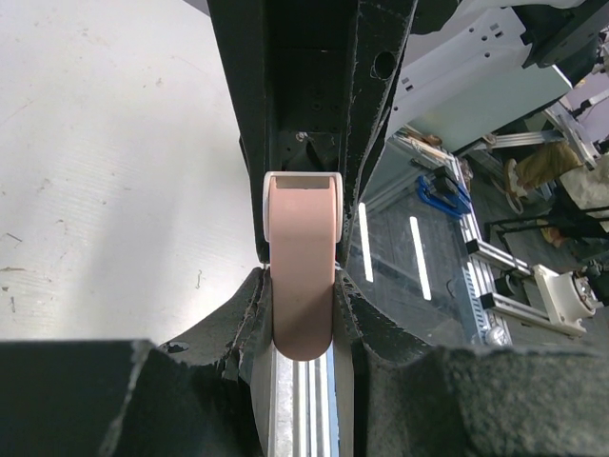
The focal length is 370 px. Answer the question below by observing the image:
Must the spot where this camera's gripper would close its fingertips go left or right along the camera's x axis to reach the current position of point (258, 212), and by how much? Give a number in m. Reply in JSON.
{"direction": "left", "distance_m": 0.019}

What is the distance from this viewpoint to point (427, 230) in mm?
740

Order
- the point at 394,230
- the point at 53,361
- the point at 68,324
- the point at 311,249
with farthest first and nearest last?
the point at 394,230 > the point at 68,324 > the point at 311,249 > the point at 53,361

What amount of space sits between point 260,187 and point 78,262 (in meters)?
0.262

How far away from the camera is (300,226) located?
0.122 m

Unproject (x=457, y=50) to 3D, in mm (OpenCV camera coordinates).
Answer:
(167, -199, 405)

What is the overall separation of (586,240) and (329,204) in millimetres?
4265

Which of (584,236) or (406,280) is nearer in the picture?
(406,280)

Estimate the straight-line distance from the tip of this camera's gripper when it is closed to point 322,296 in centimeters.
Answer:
2.2

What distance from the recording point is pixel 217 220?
441 millimetres

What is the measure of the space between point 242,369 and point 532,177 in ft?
10.642

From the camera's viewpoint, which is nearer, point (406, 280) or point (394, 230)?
point (406, 280)

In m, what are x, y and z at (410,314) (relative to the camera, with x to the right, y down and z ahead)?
(0.167, 0.130, 0.590)

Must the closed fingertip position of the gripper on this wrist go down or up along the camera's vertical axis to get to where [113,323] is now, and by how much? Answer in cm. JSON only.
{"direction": "down", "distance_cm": 6.2}

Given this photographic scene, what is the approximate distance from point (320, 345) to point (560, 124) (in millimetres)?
3007

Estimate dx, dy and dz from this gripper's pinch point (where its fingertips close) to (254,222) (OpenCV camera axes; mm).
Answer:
(-21, -22, 4)

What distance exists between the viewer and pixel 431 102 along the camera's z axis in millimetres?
423

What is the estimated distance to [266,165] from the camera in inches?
5.87

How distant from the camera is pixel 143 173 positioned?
1.338 ft

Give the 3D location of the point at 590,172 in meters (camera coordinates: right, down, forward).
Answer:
(1.942, -0.404, 2.507)

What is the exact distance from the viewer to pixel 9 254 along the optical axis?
0.985 ft

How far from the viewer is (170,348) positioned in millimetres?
71

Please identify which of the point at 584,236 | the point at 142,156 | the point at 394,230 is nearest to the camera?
the point at 142,156

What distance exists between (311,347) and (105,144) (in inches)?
14.34

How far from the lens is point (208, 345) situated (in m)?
0.075

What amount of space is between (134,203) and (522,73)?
30.84 inches

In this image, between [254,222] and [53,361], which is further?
[254,222]
